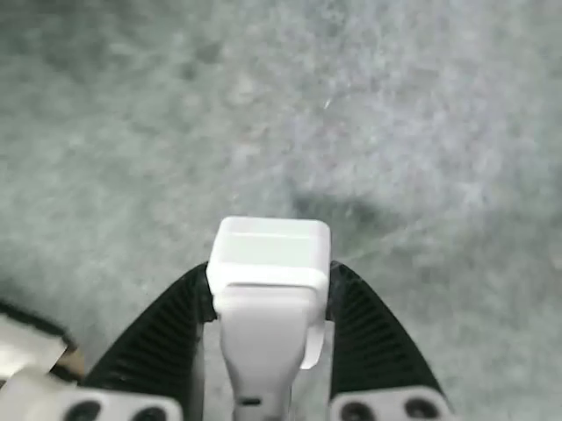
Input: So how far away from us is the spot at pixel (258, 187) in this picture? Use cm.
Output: About 13.5 centimeters
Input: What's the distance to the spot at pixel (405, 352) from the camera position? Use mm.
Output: About 90 millimeters
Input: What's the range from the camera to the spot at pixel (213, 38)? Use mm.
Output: About 108 millimeters
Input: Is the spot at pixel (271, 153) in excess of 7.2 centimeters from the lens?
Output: Yes
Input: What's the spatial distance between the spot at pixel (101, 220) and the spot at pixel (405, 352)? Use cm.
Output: About 12.6 centimeters
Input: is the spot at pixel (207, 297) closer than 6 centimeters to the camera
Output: No
